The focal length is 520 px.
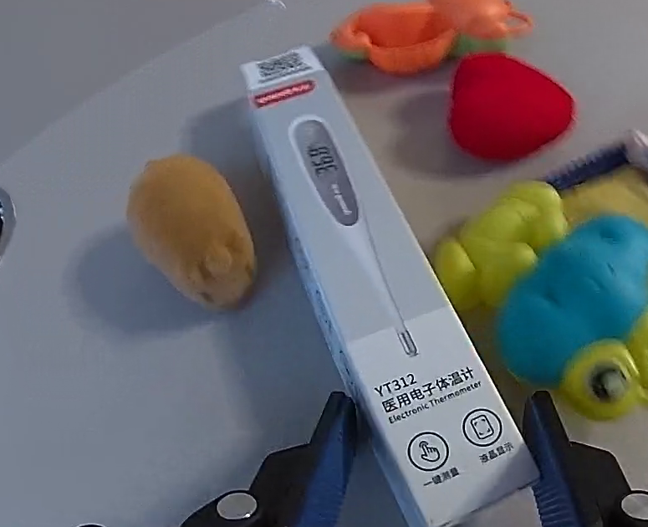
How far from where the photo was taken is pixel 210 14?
237 mm

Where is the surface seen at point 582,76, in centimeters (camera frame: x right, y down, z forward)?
(11.2, -8.7, 20.1)

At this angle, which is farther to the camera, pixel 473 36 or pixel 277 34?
pixel 277 34

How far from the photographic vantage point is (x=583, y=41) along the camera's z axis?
21.9cm

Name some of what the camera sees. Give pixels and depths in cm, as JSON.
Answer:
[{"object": "thermometer box", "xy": [356, 280], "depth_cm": 11.8}]

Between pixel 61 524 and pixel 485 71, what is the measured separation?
0.195 m

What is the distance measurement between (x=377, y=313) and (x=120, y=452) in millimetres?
81

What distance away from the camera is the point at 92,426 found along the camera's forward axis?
0.132m

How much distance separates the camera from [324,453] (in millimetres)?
93

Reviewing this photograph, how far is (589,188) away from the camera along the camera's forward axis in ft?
0.486

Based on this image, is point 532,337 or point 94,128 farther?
point 94,128

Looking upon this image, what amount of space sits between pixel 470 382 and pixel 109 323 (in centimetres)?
10.9

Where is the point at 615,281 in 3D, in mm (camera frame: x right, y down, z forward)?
(68, 4, 106)

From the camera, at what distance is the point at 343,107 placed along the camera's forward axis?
0.498 ft

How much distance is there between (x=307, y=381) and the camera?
0.134 metres

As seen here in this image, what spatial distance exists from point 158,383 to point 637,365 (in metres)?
0.125

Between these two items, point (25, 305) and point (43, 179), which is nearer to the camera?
point (25, 305)

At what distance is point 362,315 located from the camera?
0.372 feet
